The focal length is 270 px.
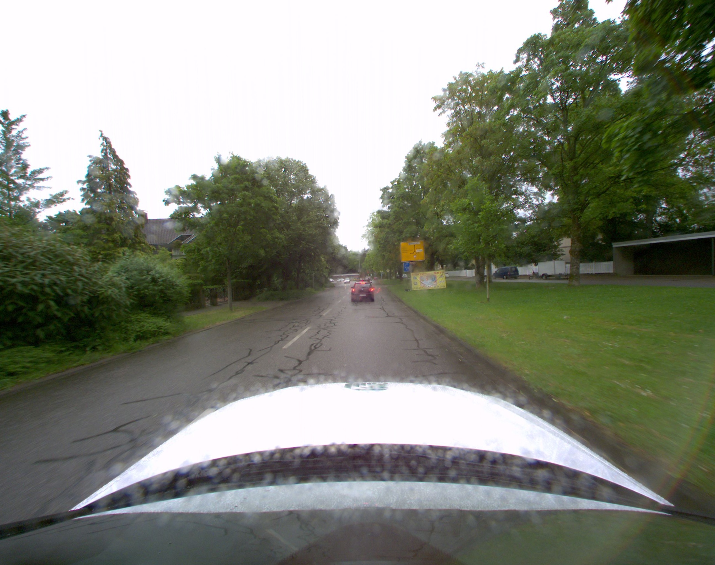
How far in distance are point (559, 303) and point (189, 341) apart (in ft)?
41.5

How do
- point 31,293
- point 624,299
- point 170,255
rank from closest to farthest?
1. point 31,293
2. point 624,299
3. point 170,255

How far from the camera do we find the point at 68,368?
550cm

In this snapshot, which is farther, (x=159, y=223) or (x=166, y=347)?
(x=159, y=223)

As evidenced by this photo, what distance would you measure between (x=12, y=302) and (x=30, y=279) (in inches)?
19.2

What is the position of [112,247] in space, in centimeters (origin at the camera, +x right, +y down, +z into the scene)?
(-1657, -216, 1778)

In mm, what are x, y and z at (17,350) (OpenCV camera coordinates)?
(-6601, 1315, 5123)

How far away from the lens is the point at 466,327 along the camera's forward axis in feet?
24.4

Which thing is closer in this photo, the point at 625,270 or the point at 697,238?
the point at 697,238

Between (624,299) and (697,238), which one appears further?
(697,238)

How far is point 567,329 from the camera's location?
6.37m

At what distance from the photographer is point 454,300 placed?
14.7 meters

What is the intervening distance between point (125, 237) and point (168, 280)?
540 inches

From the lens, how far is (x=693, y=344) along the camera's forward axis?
178 inches

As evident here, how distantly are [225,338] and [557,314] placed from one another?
1031 centimetres

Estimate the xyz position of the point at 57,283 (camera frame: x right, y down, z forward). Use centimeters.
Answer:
(-654, 6, 574)

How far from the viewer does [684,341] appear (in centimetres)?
478

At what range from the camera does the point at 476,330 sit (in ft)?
23.1

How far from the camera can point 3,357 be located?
4.84 meters

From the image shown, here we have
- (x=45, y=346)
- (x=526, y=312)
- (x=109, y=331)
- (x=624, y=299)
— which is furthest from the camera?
(x=624, y=299)

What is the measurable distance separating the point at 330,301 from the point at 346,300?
1.76 metres

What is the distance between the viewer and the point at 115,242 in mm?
17789

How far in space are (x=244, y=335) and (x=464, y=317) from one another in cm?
714
